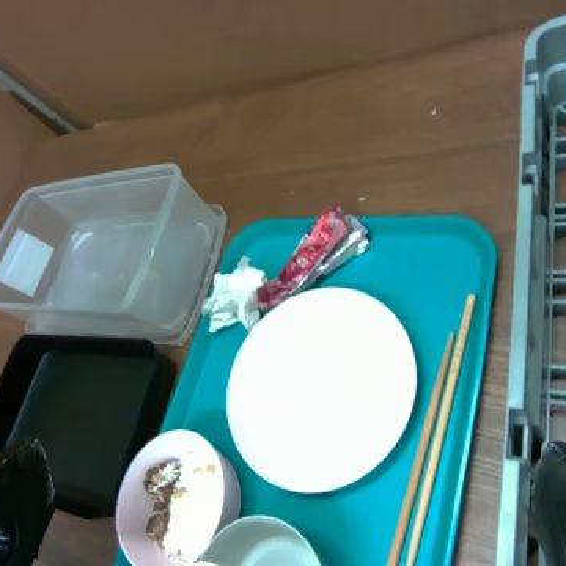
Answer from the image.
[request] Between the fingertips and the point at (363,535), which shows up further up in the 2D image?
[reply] The fingertips are further up in the 2D image.
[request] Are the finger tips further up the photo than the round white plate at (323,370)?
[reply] No.
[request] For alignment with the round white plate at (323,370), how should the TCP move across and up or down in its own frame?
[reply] It's 2.9 centimeters to the right and 20.2 centimeters down.
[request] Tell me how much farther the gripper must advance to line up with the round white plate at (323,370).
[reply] Around 32.8 centimeters to go.
